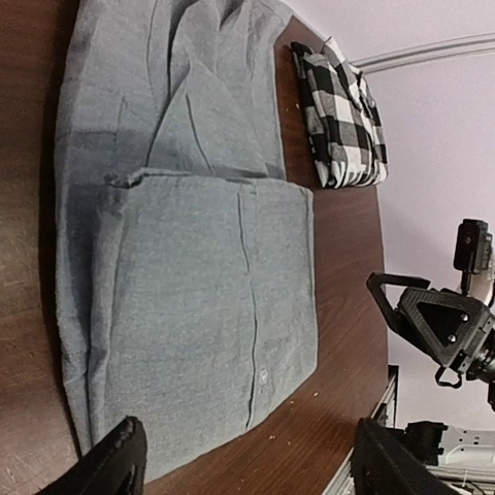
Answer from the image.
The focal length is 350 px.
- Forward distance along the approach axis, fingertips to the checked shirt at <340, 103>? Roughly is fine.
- Around 16 inches
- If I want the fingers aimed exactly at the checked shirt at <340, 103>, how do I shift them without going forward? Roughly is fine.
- Right 5 inches, up 4 inches
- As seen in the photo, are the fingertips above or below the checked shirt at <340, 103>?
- Below
